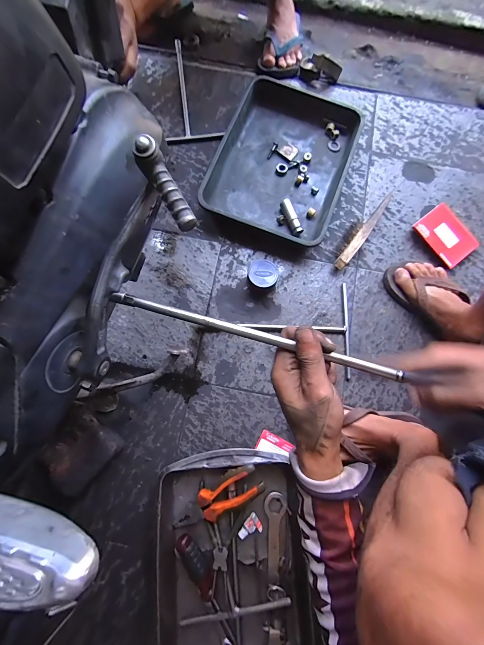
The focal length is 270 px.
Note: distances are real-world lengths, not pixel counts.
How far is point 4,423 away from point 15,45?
229mm

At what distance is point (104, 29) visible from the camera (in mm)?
252

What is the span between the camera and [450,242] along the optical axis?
0.57 m

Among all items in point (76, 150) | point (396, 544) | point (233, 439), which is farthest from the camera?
point (233, 439)

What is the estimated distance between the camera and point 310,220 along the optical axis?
59.1cm

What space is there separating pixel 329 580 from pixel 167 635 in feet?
1.31

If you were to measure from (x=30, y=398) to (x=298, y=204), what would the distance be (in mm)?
584

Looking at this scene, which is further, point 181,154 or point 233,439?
point 181,154

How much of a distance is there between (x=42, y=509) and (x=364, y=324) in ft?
1.82

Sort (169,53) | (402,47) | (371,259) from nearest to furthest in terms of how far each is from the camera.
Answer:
(371,259)
(169,53)
(402,47)

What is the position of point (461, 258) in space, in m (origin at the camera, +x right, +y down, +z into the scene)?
(0.471, -0.138, 0.575)

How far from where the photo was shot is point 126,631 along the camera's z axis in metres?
0.45

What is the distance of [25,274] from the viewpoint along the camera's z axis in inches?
7.57

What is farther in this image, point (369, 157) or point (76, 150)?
point (369, 157)

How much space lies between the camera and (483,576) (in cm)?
14.7

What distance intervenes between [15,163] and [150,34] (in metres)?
0.90

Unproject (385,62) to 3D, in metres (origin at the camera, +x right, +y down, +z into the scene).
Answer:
(0.406, -0.735, 0.757)

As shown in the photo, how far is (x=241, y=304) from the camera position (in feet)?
1.84

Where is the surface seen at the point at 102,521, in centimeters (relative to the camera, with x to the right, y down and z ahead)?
(-24.8, 35.4, 47.6)

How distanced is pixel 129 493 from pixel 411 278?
680 millimetres

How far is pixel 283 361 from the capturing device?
0.25m

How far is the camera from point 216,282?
1.865 feet

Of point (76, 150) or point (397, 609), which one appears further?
point (76, 150)
